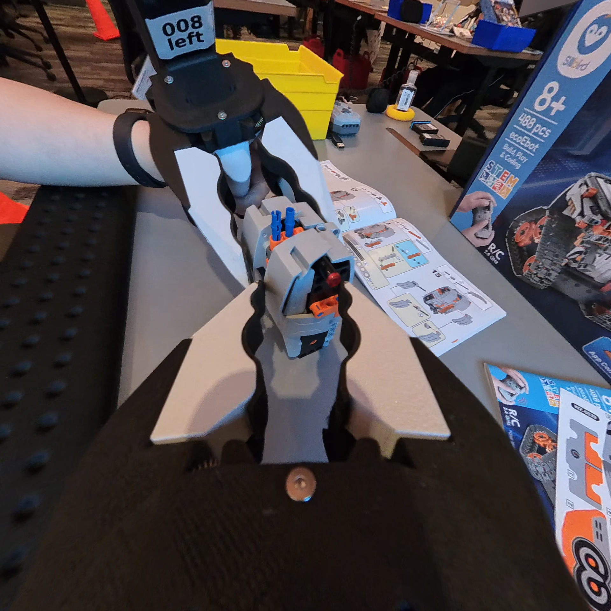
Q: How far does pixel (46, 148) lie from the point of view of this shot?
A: 25.5 cm
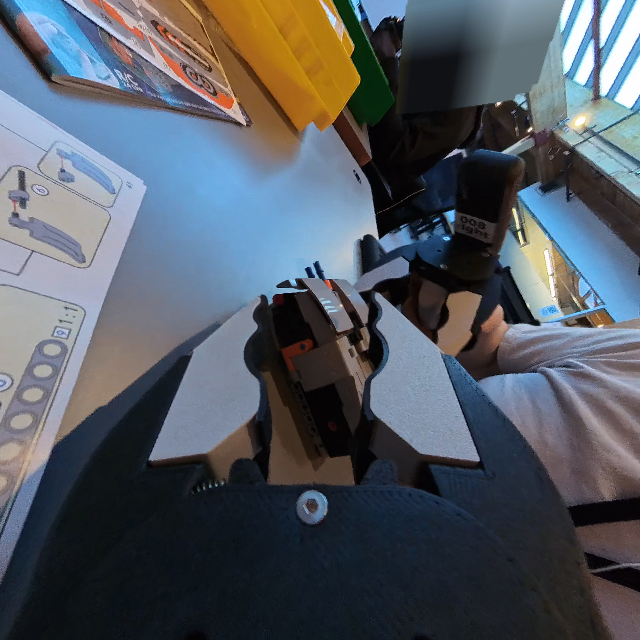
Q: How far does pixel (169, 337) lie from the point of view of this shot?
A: 13.5 cm
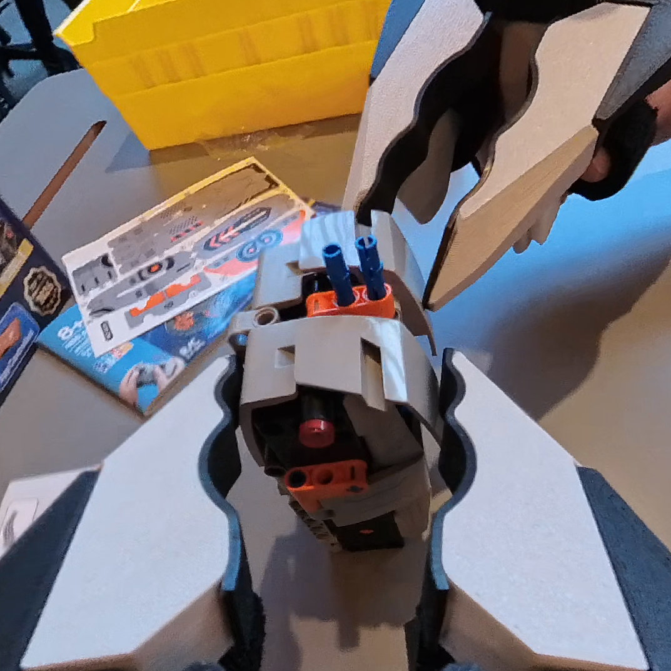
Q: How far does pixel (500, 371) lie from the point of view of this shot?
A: 23.9 cm
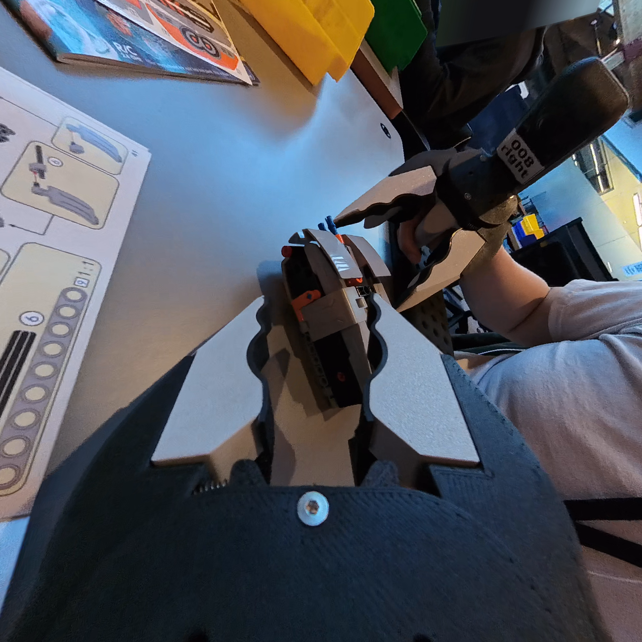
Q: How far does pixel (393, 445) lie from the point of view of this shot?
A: 6.7 cm
